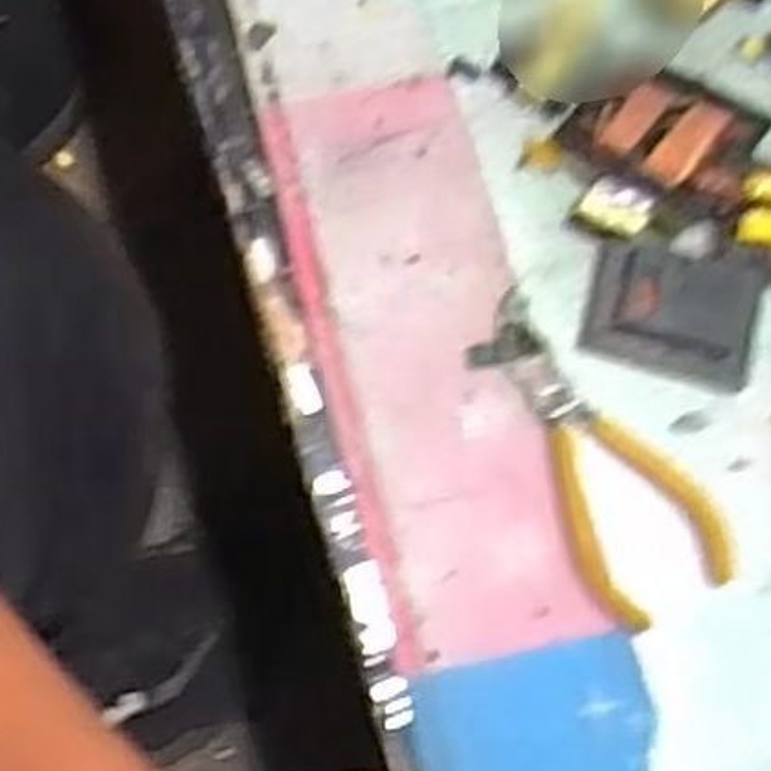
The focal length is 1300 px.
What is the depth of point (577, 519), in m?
0.438
